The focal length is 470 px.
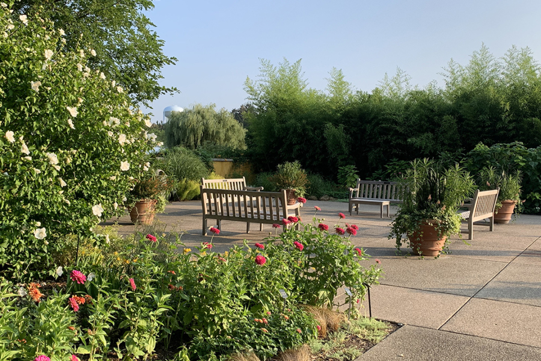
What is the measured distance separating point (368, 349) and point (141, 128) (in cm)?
285

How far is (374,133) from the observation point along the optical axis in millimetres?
16406

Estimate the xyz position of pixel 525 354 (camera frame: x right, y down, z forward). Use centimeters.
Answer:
(158, 108, 291)

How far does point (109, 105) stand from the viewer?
14.2 ft

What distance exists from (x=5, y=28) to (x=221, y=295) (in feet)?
9.16

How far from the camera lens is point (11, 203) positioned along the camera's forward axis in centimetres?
328

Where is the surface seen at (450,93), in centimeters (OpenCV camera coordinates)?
(606, -292, 1584)

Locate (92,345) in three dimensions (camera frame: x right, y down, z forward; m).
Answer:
(-0.83, 0.77, 2.21)

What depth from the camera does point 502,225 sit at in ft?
31.2

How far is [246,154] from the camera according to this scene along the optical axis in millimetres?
19844

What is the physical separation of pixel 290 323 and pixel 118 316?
105 centimetres

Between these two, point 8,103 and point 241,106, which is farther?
point 241,106

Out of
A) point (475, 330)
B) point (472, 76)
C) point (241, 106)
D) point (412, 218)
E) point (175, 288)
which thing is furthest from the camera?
point (241, 106)

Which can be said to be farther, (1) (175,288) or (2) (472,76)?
(2) (472,76)

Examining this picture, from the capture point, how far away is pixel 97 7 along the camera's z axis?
11.5 metres

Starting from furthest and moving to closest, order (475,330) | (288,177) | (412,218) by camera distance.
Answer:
(288,177) → (412,218) → (475,330)

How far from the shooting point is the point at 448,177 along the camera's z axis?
20.8 feet

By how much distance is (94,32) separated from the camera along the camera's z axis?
38.0 feet

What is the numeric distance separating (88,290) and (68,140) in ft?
4.45

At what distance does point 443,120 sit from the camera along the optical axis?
48.5 ft

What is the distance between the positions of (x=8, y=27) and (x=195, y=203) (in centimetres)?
1022

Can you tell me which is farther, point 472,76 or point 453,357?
point 472,76

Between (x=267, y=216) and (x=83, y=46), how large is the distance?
6.50m
